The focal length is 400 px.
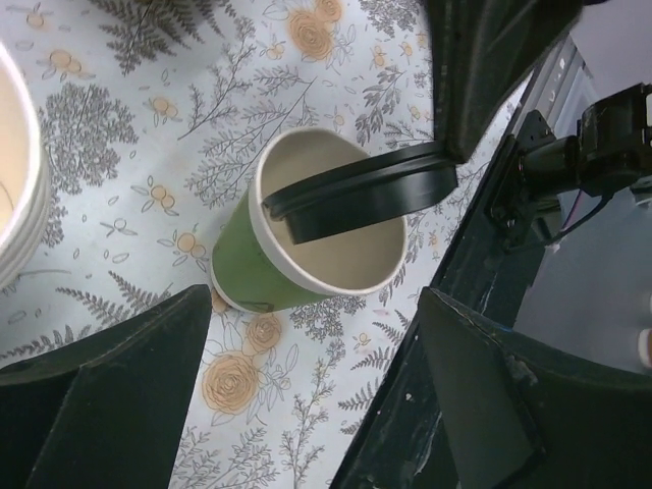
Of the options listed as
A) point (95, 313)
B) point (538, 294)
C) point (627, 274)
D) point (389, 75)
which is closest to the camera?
point (95, 313)

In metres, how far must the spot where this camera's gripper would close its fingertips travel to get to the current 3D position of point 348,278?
0.056

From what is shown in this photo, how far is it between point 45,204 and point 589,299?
2.112 ft

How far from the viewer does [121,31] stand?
0.852 feet

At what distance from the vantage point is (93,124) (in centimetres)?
24.3

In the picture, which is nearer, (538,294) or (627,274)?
(538,294)

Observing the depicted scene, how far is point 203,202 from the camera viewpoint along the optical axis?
0.275 meters

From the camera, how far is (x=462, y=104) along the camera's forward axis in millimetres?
136

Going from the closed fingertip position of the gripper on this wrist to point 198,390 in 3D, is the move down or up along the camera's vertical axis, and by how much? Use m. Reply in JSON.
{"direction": "down", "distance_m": 0.074}

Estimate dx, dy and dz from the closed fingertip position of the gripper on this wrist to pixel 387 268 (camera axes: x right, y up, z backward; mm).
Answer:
(36, 8, -50)

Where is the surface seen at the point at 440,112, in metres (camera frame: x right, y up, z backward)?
(0.043, 0.048, -0.141)

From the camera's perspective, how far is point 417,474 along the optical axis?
346mm

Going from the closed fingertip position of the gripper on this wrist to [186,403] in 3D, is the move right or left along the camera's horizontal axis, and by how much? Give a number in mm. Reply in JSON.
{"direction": "left", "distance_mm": 40}

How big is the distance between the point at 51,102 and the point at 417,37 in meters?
0.352

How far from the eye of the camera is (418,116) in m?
0.406

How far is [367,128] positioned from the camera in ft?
1.199

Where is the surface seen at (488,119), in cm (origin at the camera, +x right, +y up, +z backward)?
(6.3, 4.7, -14.7)

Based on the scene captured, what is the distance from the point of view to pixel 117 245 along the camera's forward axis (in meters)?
0.243

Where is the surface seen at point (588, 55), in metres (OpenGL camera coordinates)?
(0.427, 0.304, -0.624)

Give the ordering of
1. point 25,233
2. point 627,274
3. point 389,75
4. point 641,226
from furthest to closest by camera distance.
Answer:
point 641,226 → point 627,274 → point 389,75 → point 25,233

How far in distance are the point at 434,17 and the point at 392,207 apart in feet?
0.218

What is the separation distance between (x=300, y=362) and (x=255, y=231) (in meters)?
0.149

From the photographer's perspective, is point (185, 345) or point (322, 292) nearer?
point (185, 345)

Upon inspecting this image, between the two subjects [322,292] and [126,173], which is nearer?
[322,292]

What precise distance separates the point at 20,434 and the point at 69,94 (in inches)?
9.59

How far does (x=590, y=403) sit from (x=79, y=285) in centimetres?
24.7

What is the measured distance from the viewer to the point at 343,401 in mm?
315
